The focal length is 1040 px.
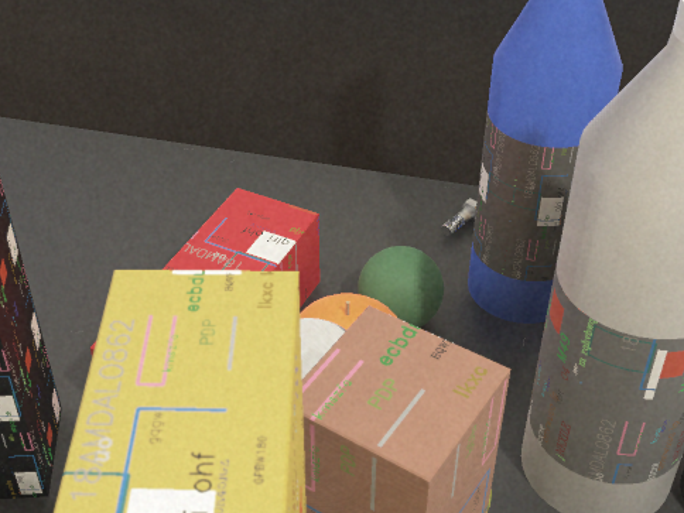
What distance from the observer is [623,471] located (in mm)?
583

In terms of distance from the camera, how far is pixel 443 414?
0.422 metres

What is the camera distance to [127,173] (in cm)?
86.8

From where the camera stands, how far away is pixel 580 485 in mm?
600

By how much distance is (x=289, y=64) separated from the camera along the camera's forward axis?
1.014 m

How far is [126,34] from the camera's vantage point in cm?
103.7

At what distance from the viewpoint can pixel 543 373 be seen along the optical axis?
0.586 m

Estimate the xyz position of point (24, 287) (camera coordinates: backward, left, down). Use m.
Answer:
(-0.590, 0.183, 0.018)

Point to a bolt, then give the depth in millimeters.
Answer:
(460,218), 806 millimeters

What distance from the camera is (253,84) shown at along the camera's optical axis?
1039 millimetres

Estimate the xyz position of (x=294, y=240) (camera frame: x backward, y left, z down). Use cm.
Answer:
(-70.2, 3.2, -1.1)
